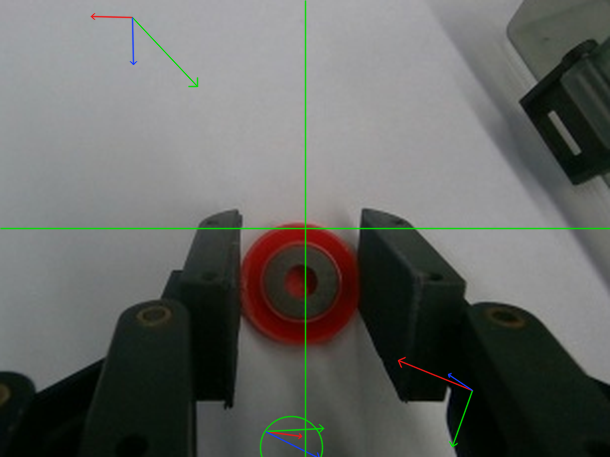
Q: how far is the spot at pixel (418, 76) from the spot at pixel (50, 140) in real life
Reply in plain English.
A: Straight-line distance, the spot at pixel (50, 140) to the spot at pixel (418, 76): 10.8 centimetres.
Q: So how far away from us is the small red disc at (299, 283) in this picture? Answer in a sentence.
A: From the lens, the small red disc at (299, 283) is about 10.6 centimetres away.
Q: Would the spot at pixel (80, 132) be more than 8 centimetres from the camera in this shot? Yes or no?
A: yes
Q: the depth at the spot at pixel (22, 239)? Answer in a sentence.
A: The camera's distance to the spot at pixel (22, 239) comes out to 11.0 centimetres.
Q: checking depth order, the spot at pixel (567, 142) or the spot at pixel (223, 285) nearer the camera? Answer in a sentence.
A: Checking the spot at pixel (567, 142) against the spot at pixel (223, 285), the one with less depth is the spot at pixel (223, 285).
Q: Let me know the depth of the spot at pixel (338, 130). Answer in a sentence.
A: In camera coordinates, the spot at pixel (338, 130) has a depth of 12.3 centimetres.
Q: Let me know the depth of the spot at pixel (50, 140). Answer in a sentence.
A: The distance between the lens and the spot at pixel (50, 140) is 11.8 centimetres.
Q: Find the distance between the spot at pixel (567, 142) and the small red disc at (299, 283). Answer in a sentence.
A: The vector from the spot at pixel (567, 142) to the small red disc at (299, 283) has a length of 7.6 centimetres.
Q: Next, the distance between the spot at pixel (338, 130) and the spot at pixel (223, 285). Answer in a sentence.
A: Taking depth into account, the spot at pixel (338, 130) and the spot at pixel (223, 285) are 6.9 centimetres apart.
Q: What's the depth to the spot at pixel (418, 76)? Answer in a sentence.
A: Relative to the camera, the spot at pixel (418, 76) sits at a depth of 12.8 centimetres.
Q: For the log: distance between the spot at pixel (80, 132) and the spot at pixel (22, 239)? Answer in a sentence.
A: From the spot at pixel (80, 132) to the spot at pixel (22, 239) it is 3.4 centimetres.
